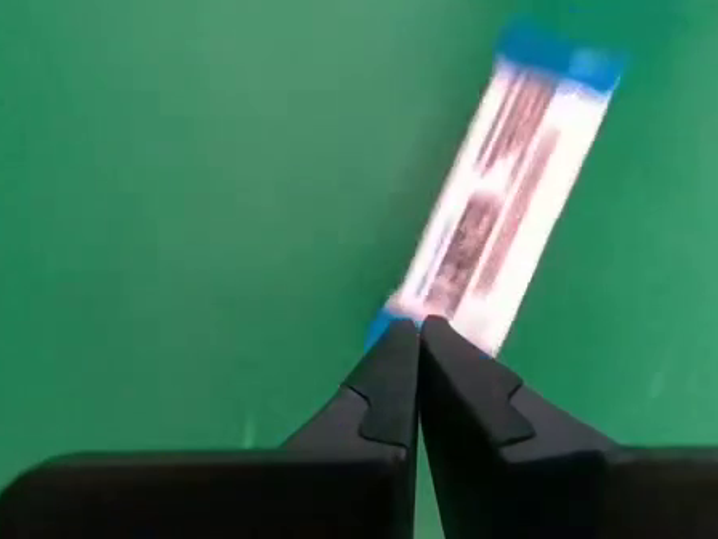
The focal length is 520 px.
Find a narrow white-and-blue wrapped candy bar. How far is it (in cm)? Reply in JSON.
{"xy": [516, 186], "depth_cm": 13.6}
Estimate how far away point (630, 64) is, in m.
0.14
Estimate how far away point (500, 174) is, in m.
0.14
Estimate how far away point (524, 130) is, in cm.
13.7
